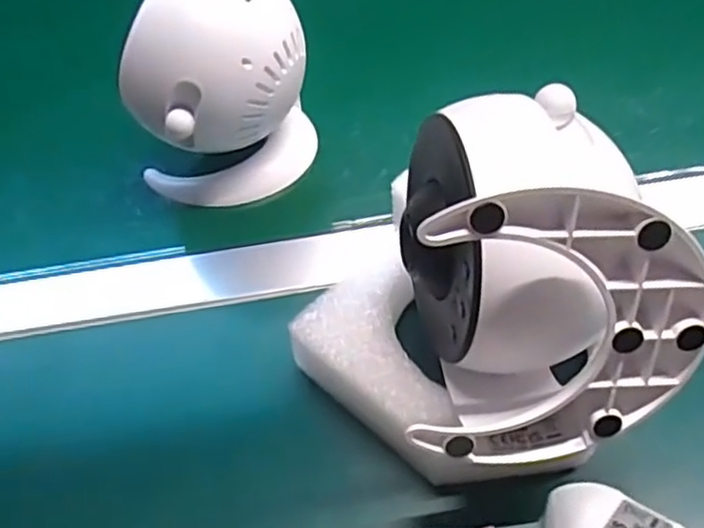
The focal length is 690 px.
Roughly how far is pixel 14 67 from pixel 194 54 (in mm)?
818

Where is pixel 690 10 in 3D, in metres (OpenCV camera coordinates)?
(0.684, -0.513, 1.397)

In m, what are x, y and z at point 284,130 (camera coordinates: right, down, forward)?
(-0.046, -0.092, 0.476)

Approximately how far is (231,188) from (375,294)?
0.535 ft

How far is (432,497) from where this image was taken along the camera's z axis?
0.32 meters

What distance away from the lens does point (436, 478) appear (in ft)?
1.02

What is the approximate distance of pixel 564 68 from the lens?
151.9 centimetres

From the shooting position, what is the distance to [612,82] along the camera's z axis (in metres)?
1.53

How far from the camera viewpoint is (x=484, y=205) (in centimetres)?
21.1

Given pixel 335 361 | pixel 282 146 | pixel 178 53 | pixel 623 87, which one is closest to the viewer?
pixel 335 361

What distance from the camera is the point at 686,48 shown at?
144.2 centimetres

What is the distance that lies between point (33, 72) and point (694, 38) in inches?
49.55

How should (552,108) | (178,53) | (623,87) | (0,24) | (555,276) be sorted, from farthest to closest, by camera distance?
(623,87)
(0,24)
(178,53)
(552,108)
(555,276)

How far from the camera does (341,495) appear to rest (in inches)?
12.76

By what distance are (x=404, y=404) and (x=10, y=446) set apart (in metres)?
0.20

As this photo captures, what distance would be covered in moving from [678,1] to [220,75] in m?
1.32

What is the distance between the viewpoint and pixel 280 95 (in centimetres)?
40.8

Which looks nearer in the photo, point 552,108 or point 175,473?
point 552,108

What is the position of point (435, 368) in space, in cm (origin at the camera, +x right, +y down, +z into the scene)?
(3.8, 4.7, 31.3)

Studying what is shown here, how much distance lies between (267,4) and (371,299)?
183mm

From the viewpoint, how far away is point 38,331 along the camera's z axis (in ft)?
1.32

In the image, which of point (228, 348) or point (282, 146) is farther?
point (282, 146)

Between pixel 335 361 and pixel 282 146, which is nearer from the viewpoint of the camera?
pixel 335 361
